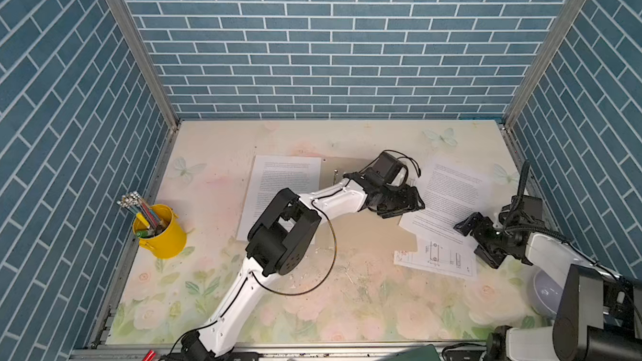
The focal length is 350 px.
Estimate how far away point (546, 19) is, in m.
0.995
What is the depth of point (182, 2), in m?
0.948
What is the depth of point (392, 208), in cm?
90.1
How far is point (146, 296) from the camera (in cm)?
85.8
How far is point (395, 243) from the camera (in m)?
0.951
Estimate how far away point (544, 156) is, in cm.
109.5
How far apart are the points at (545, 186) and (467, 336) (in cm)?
55.0
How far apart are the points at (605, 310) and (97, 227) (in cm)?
101.8
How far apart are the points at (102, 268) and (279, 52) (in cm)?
75.3
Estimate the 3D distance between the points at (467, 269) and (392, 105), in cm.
58.7
